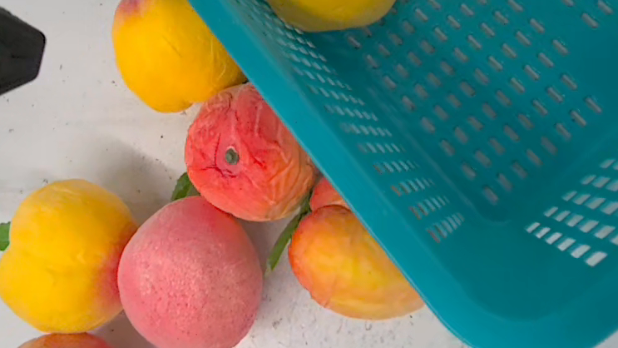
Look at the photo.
Would the pink peach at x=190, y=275 be cut away before the middle if you cropped the photo bit by bit from its left side? -> Yes
Suppose the photo fades out column by column, beginning on the left. Is the pink peach gone before the middle of the picture? -> Yes
